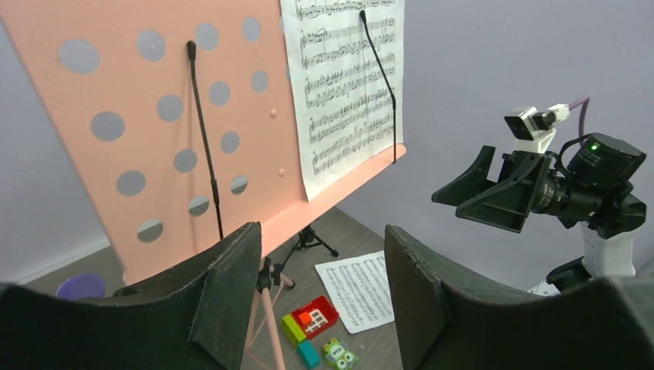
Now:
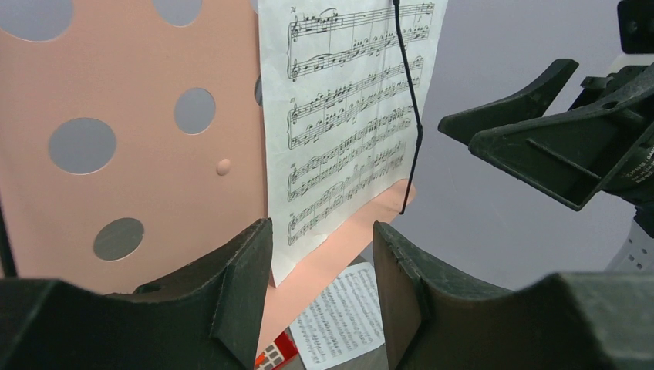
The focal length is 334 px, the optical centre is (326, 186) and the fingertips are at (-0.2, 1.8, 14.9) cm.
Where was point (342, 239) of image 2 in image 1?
[352, 179]
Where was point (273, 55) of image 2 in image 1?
[293, 54]
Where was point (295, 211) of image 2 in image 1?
[316, 151]
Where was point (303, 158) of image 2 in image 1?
[317, 115]
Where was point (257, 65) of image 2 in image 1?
[285, 60]
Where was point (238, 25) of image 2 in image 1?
[275, 40]
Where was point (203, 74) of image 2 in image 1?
[261, 64]
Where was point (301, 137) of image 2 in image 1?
[314, 101]
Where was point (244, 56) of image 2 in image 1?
[279, 55]
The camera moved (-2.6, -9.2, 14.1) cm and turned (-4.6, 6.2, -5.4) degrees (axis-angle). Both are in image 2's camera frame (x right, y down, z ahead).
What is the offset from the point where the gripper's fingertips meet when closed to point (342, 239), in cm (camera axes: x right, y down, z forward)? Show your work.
In image 1: (352, 179)
Lens distortion: small
Without the rotation = (352, 179) rotated by (4.6, -6.2, 5.4) degrees = (318, 153)
Shift in y = 153 - 239 = -86 px
Pixels from centre = 153 - 186 = -33 px
Depth = (focal length × move down - pixels from centre × move ahead) / shift = (334 × (-9.2) - (-33) × 14.1) / (-86) = (-3072.8 - (-465.3)) / (-86) = -2607.5 / (-86) = 30.3 cm
Right of the camera = (x - centre x) × depth / focal length = (342 - 326) × 30.3 / 334 = 1.5 cm
Down from the camera = (y - centre y) × depth / focal length = (239 - 186) × 30.3 / 334 = 4.8 cm
Offset = (right, down, depth) - fingertips = (1.5, 4.8, 30.3) - (-0.2, 1.8, 14.9) = (1.7, 3.0, 15.4) cm
Between the fingers? no
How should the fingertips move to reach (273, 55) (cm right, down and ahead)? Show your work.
In image 1: (293, 54)
Lens distortion: small
Without the rotation = (293, 54) rotated by (4.6, -6.2, 5.4) degrees = (269, 15)
Shift in y = 15 - 55 = -40 px
Pixels from centre = 15 - 186 = -171 px
Depth = (focal length × move down - pixels from centre × move ahead) / shift = (334 × (-9.2) - (-171) × 14.1) / (-40) = (-3072.8 - (-2411.1)) / (-40) = -661.7 / (-40) = 16.5 cm
Right of the camera = (x - centre x) × depth / focal length = (273 - 326) × 16.5 / 334 = -2.6 cm
Down from the camera = (y - centre y) × depth / focal length = (55 - 186) × 16.5 / 334 = -6.5 cm
Offset = (right, down, depth) - fingertips = (-2.6, -6.5, 16.5) - (-0.2, 1.8, 14.9) = (-2.4, -8.3, 1.6) cm
Between the fingers? no
